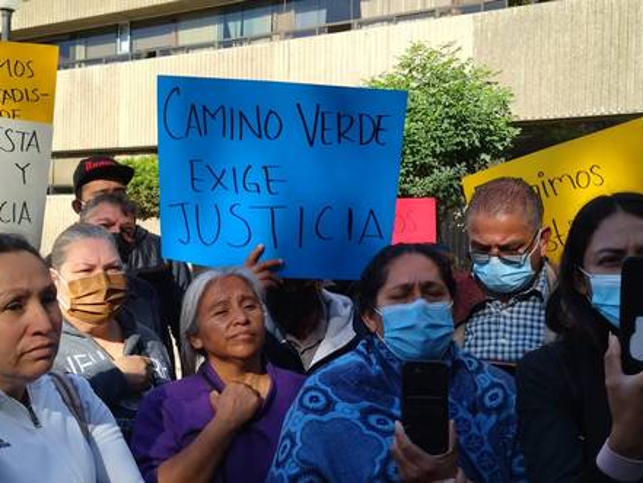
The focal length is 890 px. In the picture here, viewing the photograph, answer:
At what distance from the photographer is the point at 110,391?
3.18 metres

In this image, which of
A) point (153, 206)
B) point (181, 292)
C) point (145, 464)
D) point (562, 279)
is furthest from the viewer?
point (153, 206)

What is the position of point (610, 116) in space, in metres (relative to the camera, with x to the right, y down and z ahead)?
(5.05, -2.20, 15.62)

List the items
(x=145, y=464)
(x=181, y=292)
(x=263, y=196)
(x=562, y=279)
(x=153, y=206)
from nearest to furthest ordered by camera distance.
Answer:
(x=562, y=279), (x=145, y=464), (x=263, y=196), (x=181, y=292), (x=153, y=206)

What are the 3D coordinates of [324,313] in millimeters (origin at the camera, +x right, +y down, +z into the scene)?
(13, 322, 3988)

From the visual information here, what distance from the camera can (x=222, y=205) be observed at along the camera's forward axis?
3.69 metres

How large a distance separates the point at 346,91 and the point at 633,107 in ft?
42.0

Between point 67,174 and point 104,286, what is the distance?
68.7 ft

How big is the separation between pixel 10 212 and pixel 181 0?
1702 centimetres

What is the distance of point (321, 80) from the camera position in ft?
61.6

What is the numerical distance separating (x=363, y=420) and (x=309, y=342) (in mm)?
1545

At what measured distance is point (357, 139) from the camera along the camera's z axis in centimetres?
386

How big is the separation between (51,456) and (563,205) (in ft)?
11.1

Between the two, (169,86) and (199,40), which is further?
(199,40)

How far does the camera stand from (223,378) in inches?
119

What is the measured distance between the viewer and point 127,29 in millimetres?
22411

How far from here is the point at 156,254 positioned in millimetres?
5082

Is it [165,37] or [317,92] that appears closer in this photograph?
[317,92]

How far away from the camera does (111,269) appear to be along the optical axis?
11.4 feet

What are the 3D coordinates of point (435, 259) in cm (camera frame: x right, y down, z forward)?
(35, 5, 275)

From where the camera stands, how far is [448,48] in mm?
16682

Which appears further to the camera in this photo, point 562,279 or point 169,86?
point 169,86

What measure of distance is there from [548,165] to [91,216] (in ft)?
8.13
